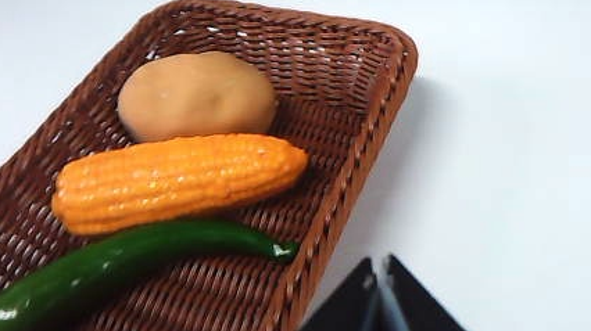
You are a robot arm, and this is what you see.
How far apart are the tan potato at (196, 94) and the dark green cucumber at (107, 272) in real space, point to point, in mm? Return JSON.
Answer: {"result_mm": 107}
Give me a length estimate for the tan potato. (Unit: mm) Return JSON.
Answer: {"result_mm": 90}
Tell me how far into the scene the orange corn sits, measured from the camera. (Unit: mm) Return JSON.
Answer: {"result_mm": 341}
